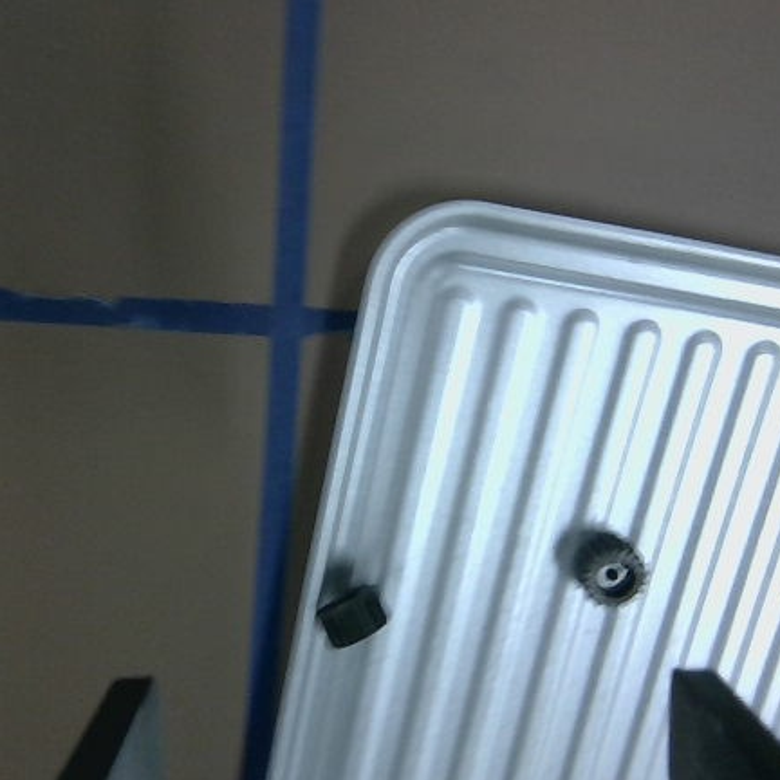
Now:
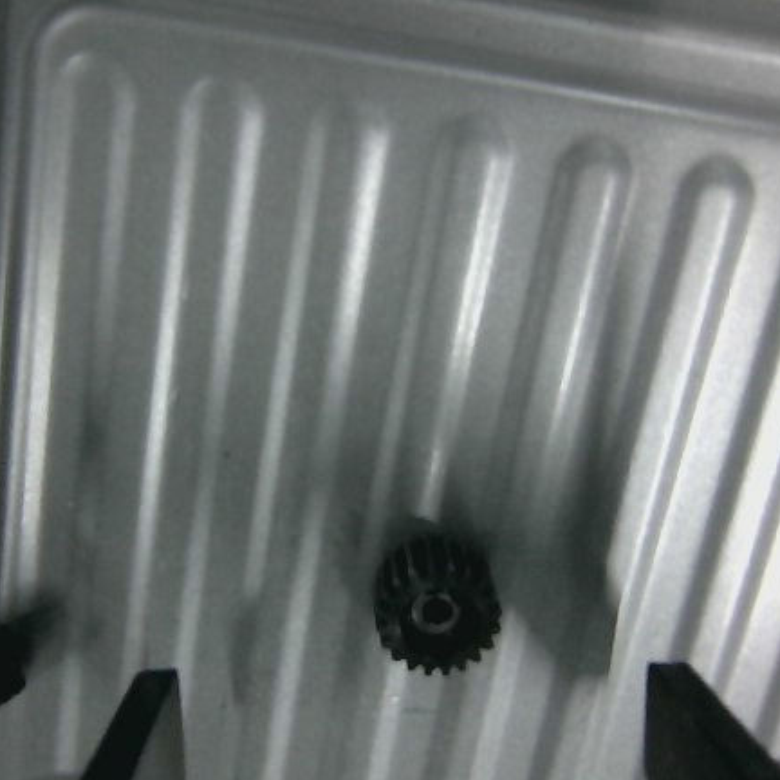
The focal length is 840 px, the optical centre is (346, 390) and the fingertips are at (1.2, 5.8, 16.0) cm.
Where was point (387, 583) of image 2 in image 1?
[586, 559]
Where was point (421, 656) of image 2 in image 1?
[600, 598]
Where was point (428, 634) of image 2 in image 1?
[605, 586]
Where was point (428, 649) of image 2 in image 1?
[605, 594]
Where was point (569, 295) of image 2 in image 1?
[687, 409]
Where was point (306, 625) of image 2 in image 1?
[533, 581]
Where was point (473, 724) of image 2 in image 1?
[619, 639]
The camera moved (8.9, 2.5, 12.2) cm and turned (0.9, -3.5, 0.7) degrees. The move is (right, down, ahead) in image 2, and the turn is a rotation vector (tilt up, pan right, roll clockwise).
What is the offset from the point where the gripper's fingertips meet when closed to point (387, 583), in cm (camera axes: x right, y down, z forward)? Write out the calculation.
Match in image 1: (586, 559)
Lens distortion: small
Corrected for the turn = (586, 559) rotated by (-0.9, 3.5, -0.7) degrees = (646, 573)
Disparity in x = 646 − 387 = 259 px
Pixels from centre = 646 − 346 = 300 px
Depth = (focal length × move right − pixels from centre × move ahead) / disparity = (840 × 8.9 − 300 × 12.2) / 259 = (7476 − 3660) / 259 = 3816 / 259 = 14.7 cm
Right of the camera = (x − centre x) × depth / focal length = (387 − 346) × 14.7 / 840 = 0.7 cm
Down from the camera = (y − centre y) × depth / focal length = (583 − 390) × 14.7 / 840 = 3.4 cm
Offset = (right, down, depth) − fingertips = (0.7, 3.4, 14.7) − (1.2, 5.8, 16.0) = (-0.5, -2.4, -1.3) cm
Between the fingers? no
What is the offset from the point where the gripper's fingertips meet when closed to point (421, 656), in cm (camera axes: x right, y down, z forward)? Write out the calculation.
Match in image 1: (600, 598)
Lens distortion: small
Corrected for the turn = (600, 598) rotated by (-0.9, 3.5, -0.7) degrees = (661, 613)
Disparity in x = 661 − 421 = 240 px
Pixels from centre = 661 − 346 = 315 px
Depth = (focal length × move right − pixels from centre × move ahead) / disparity = (840 × 8.9 − 315 × 12.2) / 240 = (7476 − 3843) / 240 = 3633 / 240 = 15.1 cm
Right of the camera = (x − centre x) × depth / focal length = (421 − 346) × 15.1 / 840 = 1.3 cm
Down from the camera = (y − centre y) × depth / focal length = (656 − 390) × 15.1 / 840 = 4.8 cm
Offset = (right, down, depth) − fingertips = (1.3, 4.8, 15.1) − (1.2, 5.8, 16.0) = (0.1, -1.0, -0.9) cm
Between the fingers? maybe
